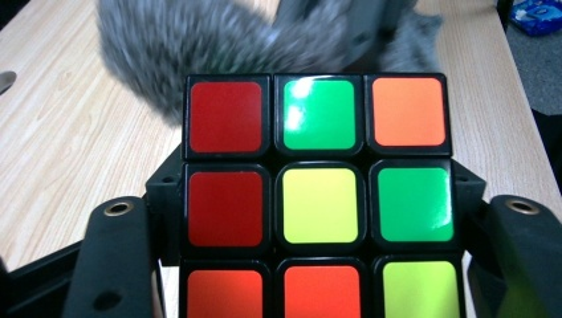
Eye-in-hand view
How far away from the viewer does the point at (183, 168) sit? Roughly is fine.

0.07 m

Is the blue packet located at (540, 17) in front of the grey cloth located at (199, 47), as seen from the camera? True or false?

false

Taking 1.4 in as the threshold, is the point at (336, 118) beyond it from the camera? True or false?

true

